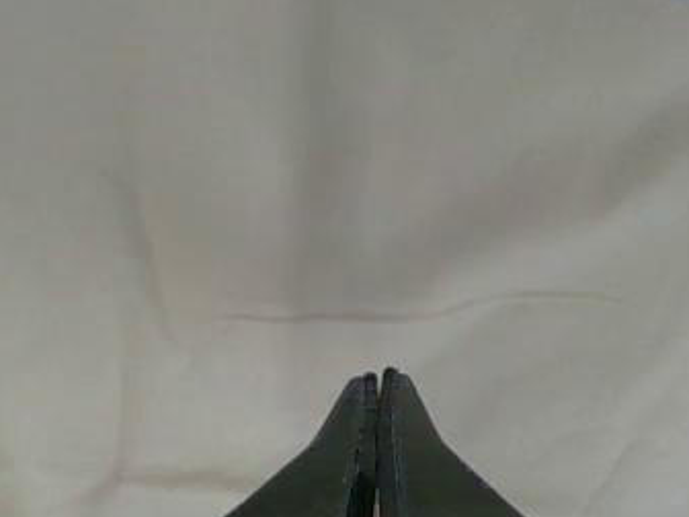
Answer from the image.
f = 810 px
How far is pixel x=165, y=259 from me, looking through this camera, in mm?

about 171 millimetres

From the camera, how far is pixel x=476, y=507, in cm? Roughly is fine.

about 9 centimetres

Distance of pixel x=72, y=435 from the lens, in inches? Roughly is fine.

about 7 inches

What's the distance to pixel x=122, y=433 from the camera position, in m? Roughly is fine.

about 0.19 metres

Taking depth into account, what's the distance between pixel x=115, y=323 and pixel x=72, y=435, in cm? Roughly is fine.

about 3 centimetres

